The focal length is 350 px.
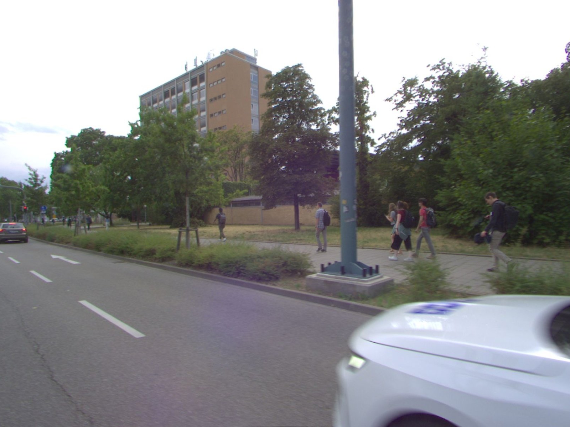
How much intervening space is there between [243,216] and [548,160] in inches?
1326

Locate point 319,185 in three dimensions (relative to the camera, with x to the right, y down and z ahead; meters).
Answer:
(2.20, -1.70, 22.60)

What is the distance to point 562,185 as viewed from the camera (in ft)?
37.3

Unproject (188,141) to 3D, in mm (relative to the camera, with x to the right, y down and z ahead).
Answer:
(-3099, -2224, 11240)

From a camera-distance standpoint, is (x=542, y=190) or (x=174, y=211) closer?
(x=542, y=190)

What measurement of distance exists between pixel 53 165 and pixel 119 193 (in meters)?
56.5

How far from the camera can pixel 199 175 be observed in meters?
11.0

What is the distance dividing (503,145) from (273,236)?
11.7 m

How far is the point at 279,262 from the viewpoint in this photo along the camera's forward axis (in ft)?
26.7

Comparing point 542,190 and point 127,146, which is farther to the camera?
point 127,146

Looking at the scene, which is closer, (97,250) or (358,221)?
(358,221)

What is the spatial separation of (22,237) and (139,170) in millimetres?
10987

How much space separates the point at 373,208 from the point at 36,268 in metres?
21.8

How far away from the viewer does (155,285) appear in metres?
8.19

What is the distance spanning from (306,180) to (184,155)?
15.5 metres

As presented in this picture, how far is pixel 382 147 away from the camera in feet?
84.0

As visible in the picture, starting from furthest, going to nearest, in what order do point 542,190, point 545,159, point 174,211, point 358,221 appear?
point 174,211
point 545,159
point 542,190
point 358,221

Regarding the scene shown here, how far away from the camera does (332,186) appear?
75.4 ft

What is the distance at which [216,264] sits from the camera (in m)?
9.46

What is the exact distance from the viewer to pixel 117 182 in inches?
1335

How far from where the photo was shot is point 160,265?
36.7ft

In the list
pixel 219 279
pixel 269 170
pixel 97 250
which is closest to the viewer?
pixel 219 279

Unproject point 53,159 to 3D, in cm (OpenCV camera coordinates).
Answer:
(-5110, -1152, 7730)
